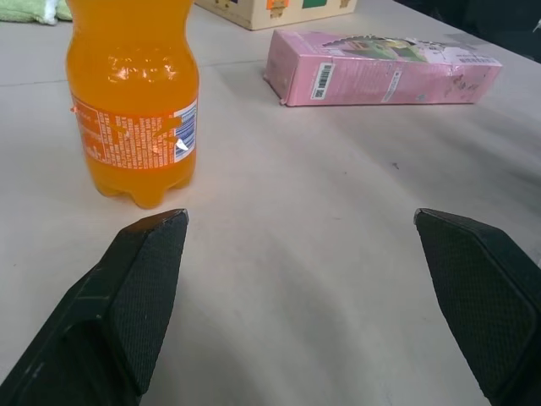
(1) What's the depth of the spot at (315, 172) in this frame?
Solution: 222 mm.
(2) Tell me the distance from the viewpoint to the spot at (202, 217).
Solution: 174 mm.
(3) camera to the spot at (345, 319) distance pls
Solution: 145 mm.
